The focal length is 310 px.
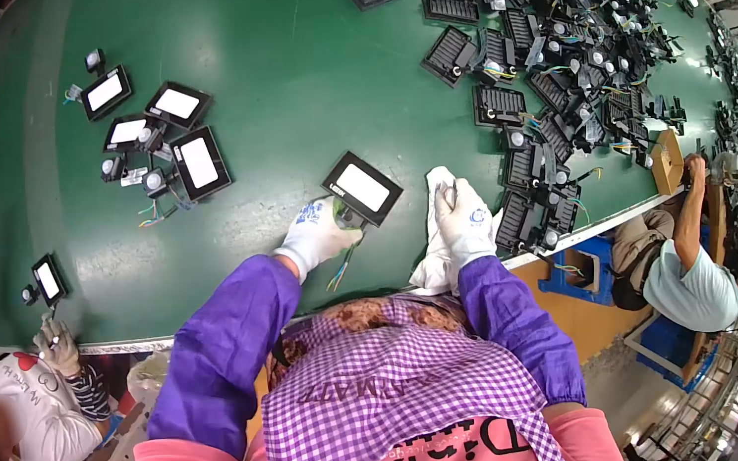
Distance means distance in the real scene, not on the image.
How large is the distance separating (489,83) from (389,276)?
392mm

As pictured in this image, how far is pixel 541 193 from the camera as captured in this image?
1.607ft

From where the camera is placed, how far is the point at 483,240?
1.534 ft

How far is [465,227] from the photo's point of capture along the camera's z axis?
0.449m

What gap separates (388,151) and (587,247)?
3.363 feet

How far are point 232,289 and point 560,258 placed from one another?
1.377m

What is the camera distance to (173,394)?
0.196m

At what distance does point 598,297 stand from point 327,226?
1238 millimetres

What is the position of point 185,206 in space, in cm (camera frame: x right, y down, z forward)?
(-28.5, -3.7, 41.3)

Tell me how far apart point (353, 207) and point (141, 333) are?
1.606 feet

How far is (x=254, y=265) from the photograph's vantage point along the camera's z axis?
348mm

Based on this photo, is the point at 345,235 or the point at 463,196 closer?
the point at 345,235

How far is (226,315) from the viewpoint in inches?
11.35

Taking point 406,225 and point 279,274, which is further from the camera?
point 406,225

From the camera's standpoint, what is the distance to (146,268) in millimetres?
449

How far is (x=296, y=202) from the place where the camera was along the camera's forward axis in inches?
18.73

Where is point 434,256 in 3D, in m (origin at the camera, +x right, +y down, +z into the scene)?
(0.105, 0.041, 0.487)

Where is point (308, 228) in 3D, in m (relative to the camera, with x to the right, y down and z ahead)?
(-0.077, -0.002, 0.385)

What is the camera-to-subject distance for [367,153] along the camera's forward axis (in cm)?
48.6

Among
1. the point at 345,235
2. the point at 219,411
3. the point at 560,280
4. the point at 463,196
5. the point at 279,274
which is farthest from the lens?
the point at 560,280

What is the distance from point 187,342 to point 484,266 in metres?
0.391

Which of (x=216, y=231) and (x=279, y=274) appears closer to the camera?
(x=279, y=274)

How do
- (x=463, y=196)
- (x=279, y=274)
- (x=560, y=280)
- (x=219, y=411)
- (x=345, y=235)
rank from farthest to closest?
(x=560, y=280) → (x=463, y=196) → (x=345, y=235) → (x=279, y=274) → (x=219, y=411)
